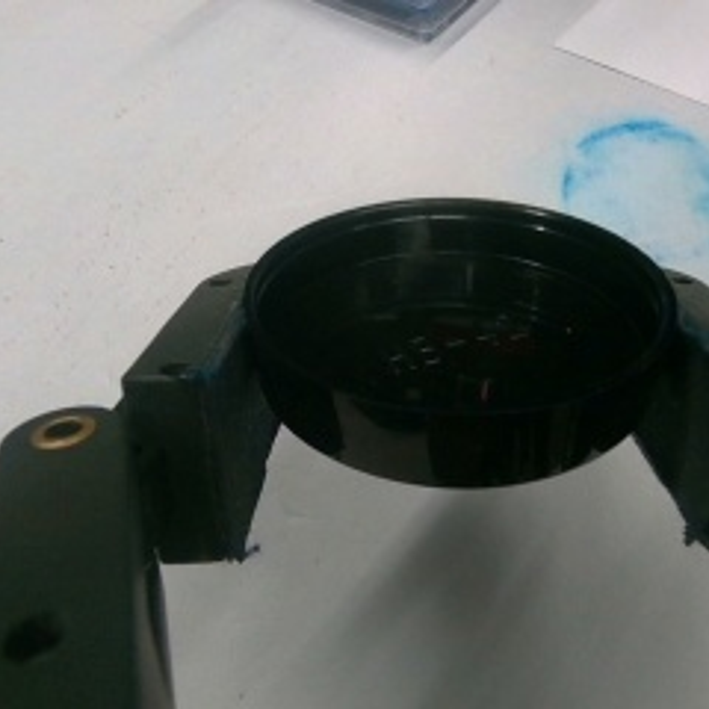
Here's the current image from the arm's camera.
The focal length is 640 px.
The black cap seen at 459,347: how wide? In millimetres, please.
Approx. 57 millimetres
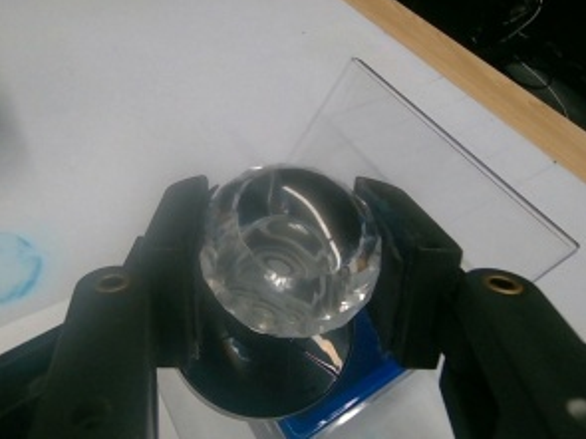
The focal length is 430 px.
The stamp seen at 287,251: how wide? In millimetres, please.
Approx. 36 millimetres
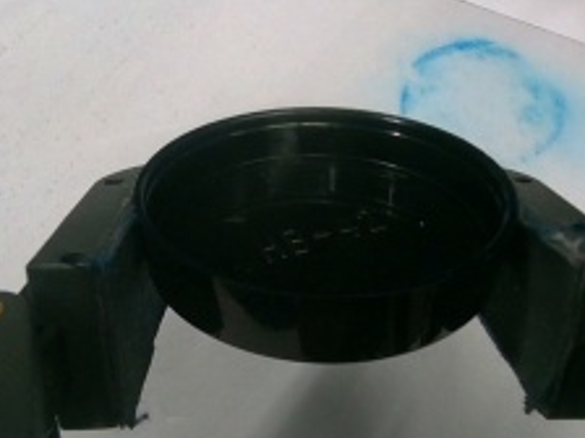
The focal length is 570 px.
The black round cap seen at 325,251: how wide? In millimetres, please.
Approx. 55 millimetres
